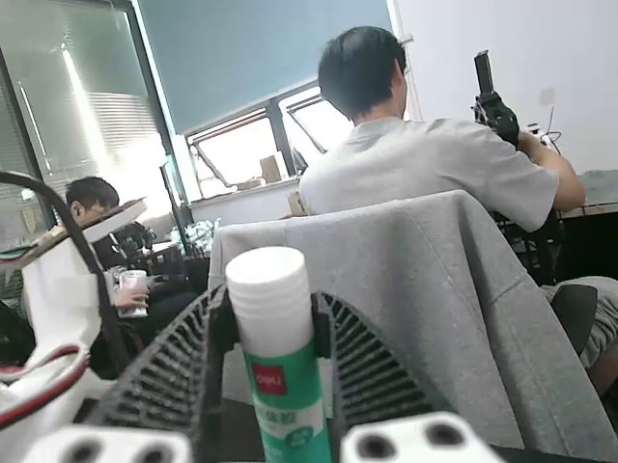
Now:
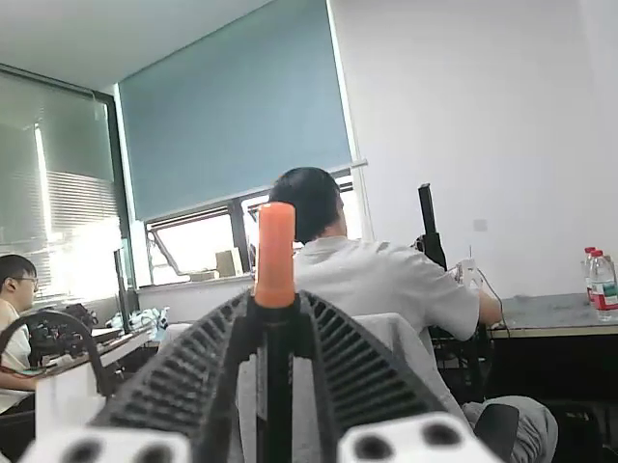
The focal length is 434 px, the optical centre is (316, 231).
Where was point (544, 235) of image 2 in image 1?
out of view
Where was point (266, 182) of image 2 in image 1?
[302, 78]
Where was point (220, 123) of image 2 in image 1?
[245, 16]
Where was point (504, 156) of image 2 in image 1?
[576, 8]
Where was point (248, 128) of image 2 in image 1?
[276, 17]
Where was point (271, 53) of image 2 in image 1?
out of view
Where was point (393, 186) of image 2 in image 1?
[443, 62]
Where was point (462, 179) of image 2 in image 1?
[524, 43]
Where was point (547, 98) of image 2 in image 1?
out of view
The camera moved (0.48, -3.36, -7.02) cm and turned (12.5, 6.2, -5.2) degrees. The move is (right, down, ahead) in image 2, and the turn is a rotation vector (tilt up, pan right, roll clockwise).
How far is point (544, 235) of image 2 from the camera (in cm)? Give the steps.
Same point in image 1: out of view, so can't triangulate
Estimated depth: about 169.4 cm
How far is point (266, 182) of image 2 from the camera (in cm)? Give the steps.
Same point in image 1: (302, 78)
Lens distortion: small
Without the rotation = (302, 78) rotated by (-12.5, -6.2, 5.2) degrees = (266, 175)
Shift in y = 175 - 182 = -7 px, too small to triangulate
Estimated depth: about 240.0 cm
